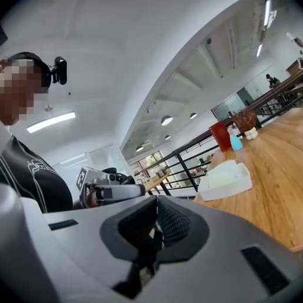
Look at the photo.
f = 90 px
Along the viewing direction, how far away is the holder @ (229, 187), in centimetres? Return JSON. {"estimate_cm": 25.1}
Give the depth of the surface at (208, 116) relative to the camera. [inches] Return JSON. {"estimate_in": 203.8}
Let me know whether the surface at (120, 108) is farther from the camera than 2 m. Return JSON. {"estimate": true}
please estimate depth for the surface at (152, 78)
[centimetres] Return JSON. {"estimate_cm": 133.7}
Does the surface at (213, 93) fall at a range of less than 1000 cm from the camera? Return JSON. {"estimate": true}
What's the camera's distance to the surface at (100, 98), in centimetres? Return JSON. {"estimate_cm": 240.2}
